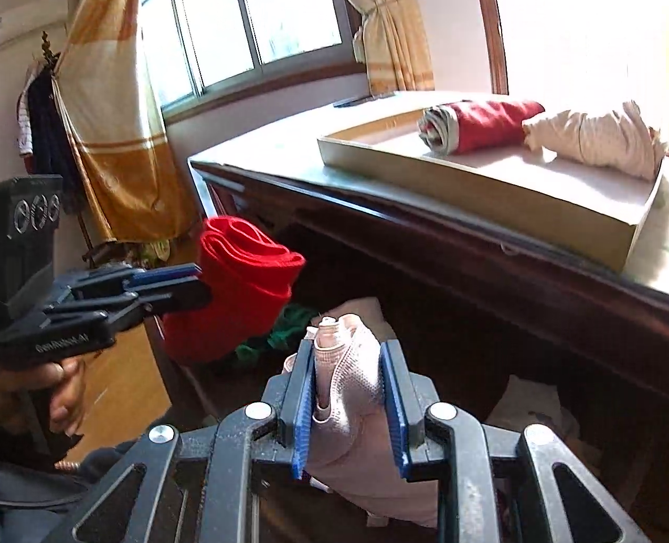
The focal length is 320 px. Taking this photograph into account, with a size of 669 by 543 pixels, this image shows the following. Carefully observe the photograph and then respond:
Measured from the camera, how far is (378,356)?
0.11 meters

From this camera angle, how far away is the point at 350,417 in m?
0.10

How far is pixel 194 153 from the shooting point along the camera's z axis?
1866 mm

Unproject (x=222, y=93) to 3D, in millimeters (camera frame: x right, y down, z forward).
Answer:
(-634, -988, 1517)

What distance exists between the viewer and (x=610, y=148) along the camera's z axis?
185mm

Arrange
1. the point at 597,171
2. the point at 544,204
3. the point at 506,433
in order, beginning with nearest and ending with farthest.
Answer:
the point at 506,433
the point at 544,204
the point at 597,171

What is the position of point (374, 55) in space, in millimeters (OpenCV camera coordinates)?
(143, -813, 1010)

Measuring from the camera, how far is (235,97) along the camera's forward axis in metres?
1.48

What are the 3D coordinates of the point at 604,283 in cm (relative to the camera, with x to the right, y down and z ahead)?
(14.3, 0.7, 12.6)

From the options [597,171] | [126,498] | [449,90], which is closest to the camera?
[126,498]

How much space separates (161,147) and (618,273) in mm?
2217

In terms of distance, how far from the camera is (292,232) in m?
0.42

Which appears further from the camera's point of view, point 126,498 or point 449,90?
point 449,90

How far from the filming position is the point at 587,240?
0.13 metres

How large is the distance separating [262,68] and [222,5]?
546 millimetres

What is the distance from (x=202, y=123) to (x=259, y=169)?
1644mm

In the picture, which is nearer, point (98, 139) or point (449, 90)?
point (449, 90)

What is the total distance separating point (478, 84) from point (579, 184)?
1.13 metres

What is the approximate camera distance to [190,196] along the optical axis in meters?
2.04

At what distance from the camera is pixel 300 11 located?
116.2cm

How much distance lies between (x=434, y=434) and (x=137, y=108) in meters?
2.12

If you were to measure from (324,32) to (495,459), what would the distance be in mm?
1612

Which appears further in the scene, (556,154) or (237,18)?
(237,18)
